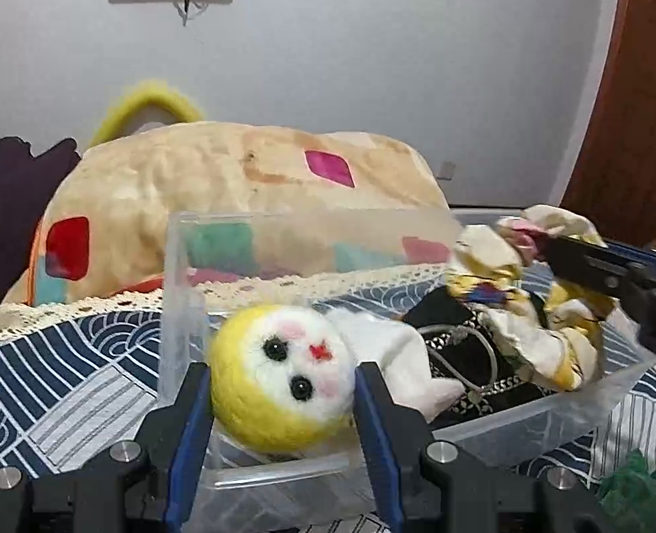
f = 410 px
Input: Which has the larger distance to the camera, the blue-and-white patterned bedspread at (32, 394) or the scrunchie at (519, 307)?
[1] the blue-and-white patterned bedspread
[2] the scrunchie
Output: 1
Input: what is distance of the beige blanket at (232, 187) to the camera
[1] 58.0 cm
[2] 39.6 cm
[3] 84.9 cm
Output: 1
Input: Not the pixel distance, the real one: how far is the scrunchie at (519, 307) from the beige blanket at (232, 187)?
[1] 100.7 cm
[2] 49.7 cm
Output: 2
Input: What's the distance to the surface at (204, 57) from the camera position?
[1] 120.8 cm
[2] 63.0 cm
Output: 1
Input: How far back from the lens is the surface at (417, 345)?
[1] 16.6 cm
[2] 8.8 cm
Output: 1
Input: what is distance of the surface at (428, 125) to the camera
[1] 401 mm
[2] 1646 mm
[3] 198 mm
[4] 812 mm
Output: 2
